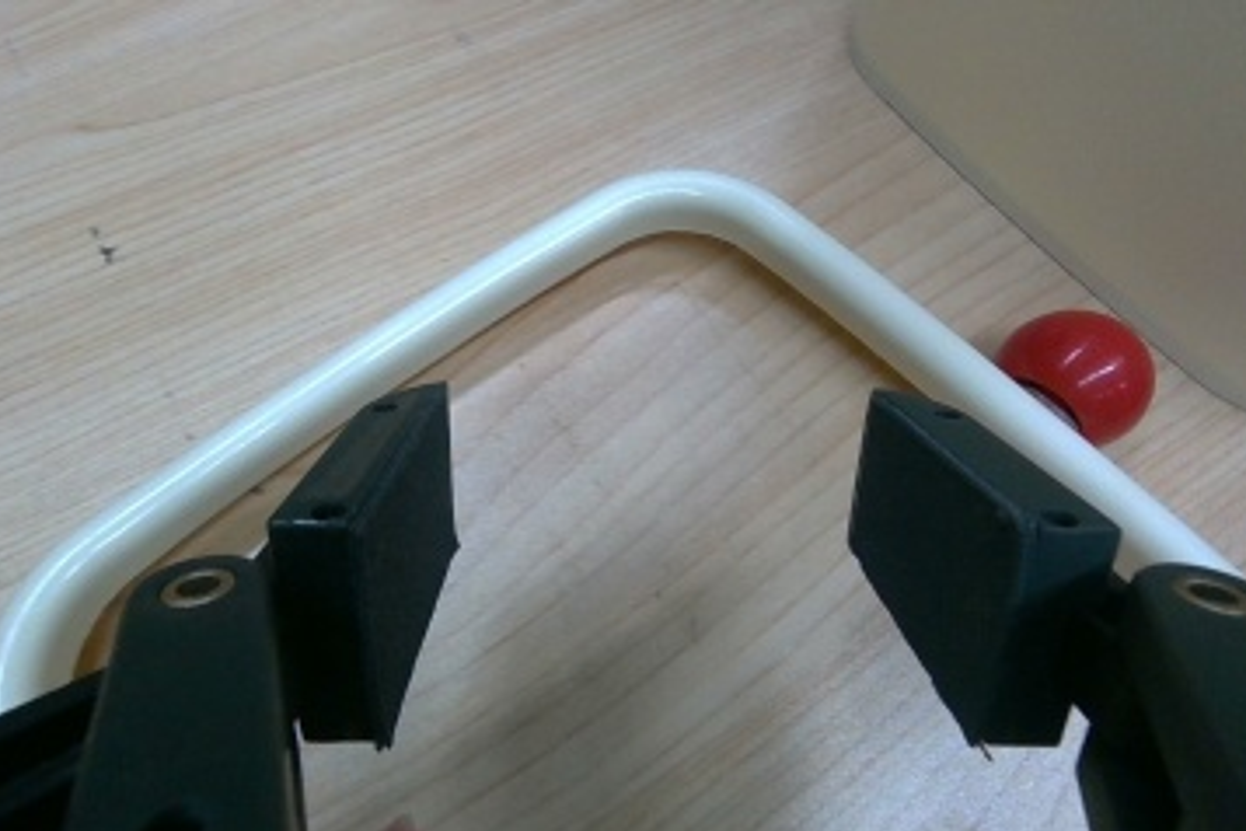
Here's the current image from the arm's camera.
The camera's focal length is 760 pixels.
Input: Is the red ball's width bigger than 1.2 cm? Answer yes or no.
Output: yes
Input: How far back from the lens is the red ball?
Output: ~13 cm
